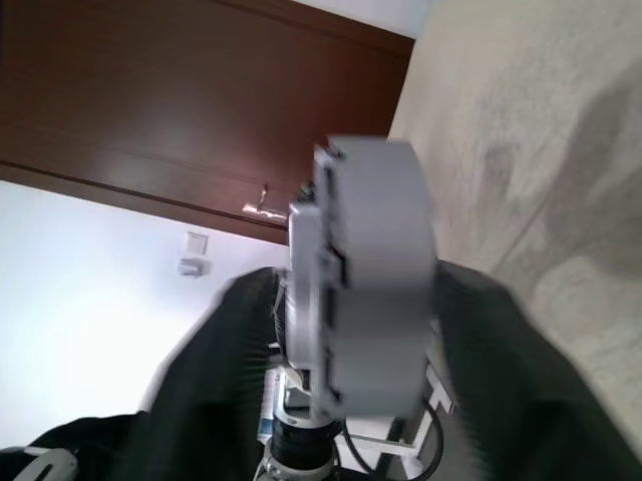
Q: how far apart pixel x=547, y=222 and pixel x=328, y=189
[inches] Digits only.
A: 7.6
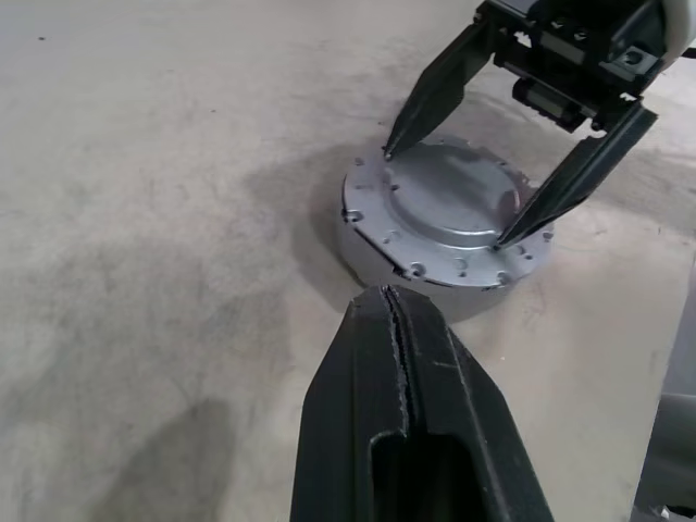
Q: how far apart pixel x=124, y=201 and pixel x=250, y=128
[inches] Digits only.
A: 3.2
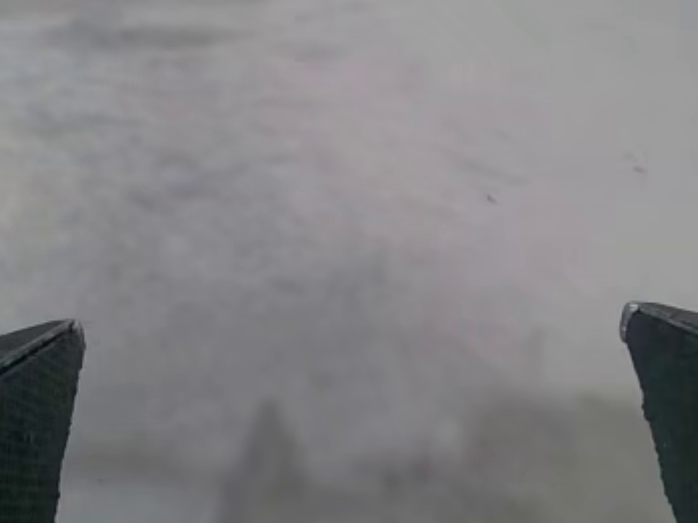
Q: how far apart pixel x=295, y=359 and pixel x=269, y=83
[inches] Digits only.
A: 4.7
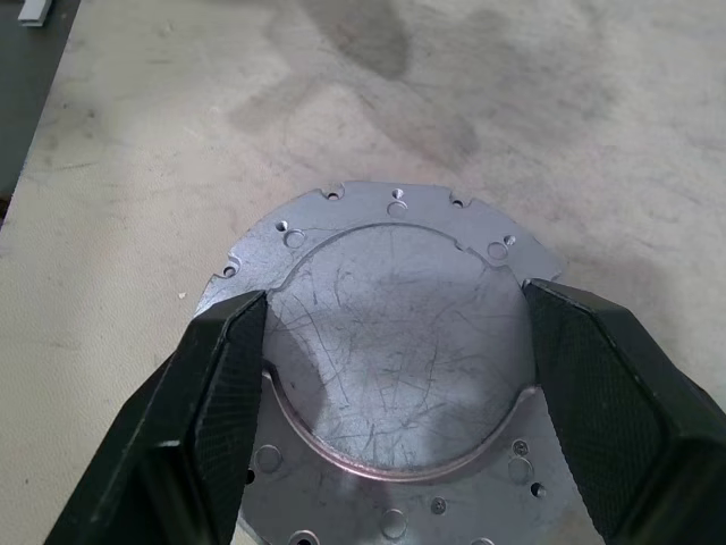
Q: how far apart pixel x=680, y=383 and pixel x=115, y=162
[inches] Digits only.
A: 6.6
